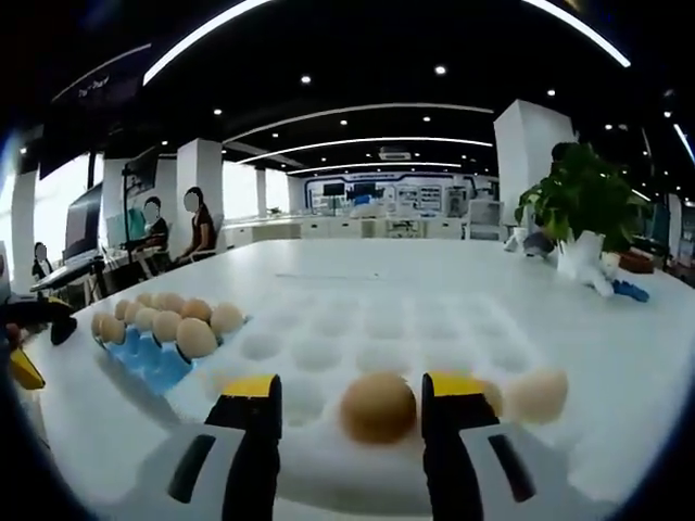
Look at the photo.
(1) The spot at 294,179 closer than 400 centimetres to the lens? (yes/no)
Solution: No
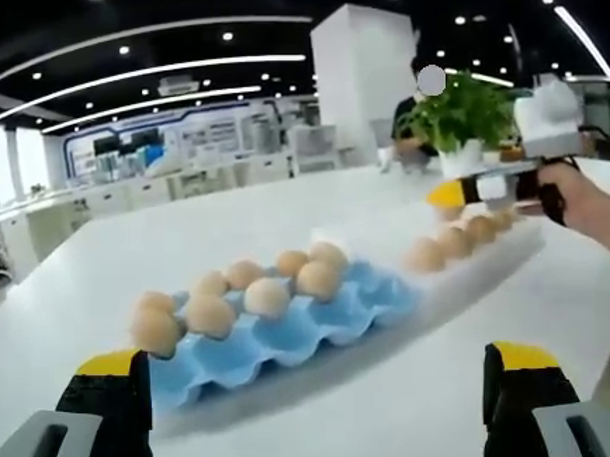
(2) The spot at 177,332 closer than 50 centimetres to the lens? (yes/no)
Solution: Yes
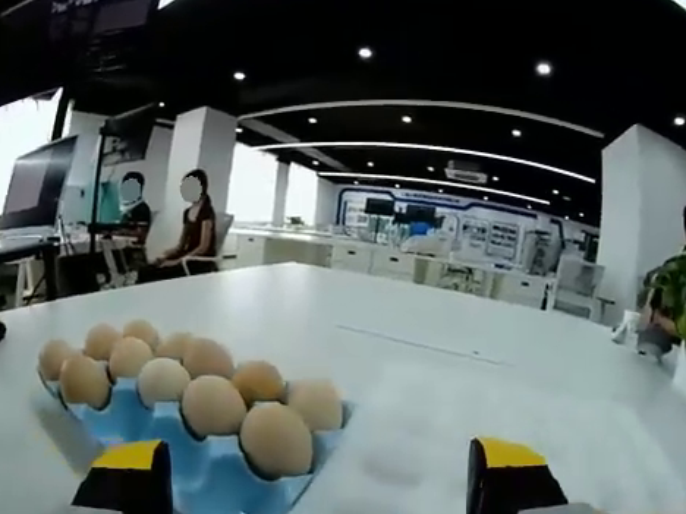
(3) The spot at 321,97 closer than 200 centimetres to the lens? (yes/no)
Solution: No
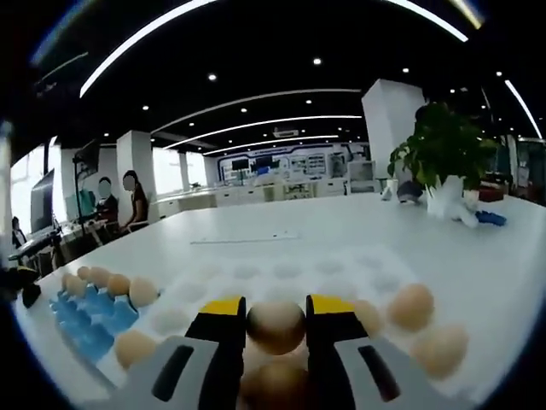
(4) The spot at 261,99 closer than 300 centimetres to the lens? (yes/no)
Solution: No
